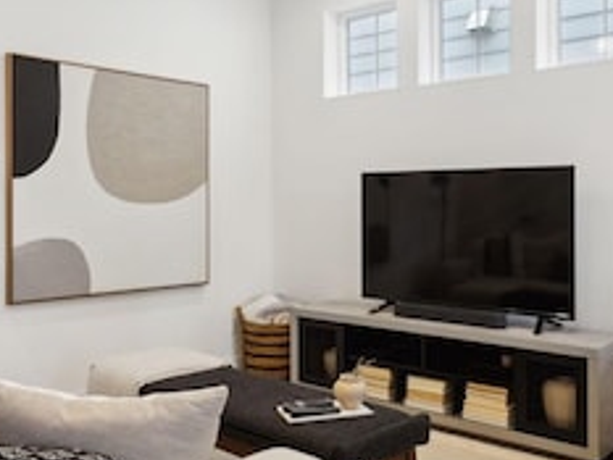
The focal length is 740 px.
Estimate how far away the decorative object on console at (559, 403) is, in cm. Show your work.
Opposite edges: (559, 376), (561, 430)
Physical size ≈ 24.9 cm
Size in pixels = √((561 − 559)² + (430 − 376)²) = 54 px
Distance from the camera = focal length × physical size ÷ size in pixels = 740 × 24.9 ÷ 54 = 341.2 cm
